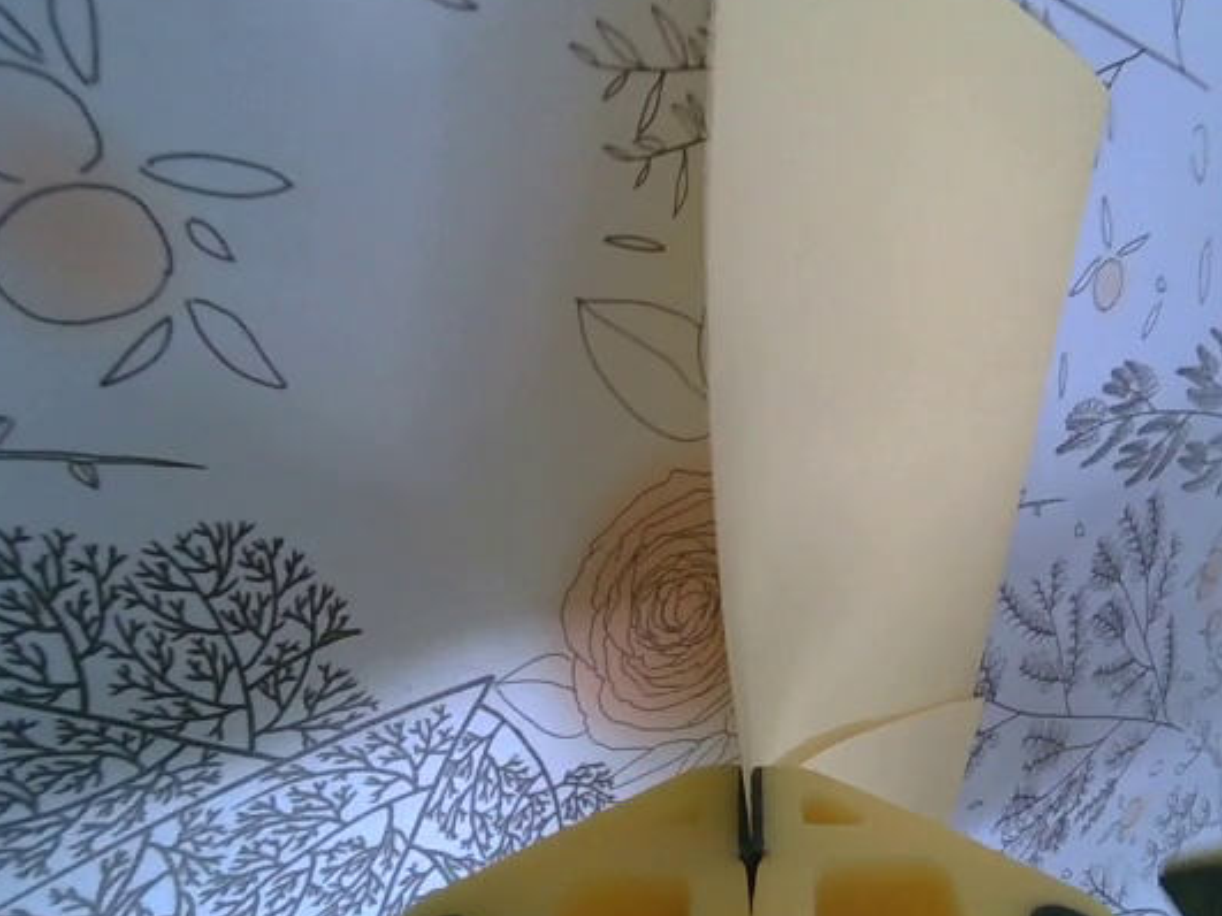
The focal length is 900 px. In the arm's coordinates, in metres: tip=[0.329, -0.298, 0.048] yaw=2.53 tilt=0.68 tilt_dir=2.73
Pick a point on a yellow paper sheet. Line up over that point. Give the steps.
Yellow paper sheet: pixel (905, 130)
Where the gripper would land: (598, 686)
Error right in the image ≈ 0.051 m
Error up in the image ≈ 0.069 m
Image right, in the arm's axes = (cos(yaw), sin(yaw)) = (cos(2.53), sin(2.53)) = (-0.819, 0.574)
Image up, in the arm's axes = (-sin(yaw), cos(yaw)) = (-0.574, -0.819)
Move = error right × image right + error up × image up = 0.051 × (-0.819, 0.574) + 0.069 × (-0.574, -0.819) = (-0.081, -0.027) m
Target = tip + move = (0.329, -0.298) + (-0.081, -0.027) = (0.248, -0.325) m
Distance to move = √((-0.081)² + (-0.027)²) = 0.085 m
Lined up before the move (within 0.02 m)? 0.085 ≥ 0.02, so no
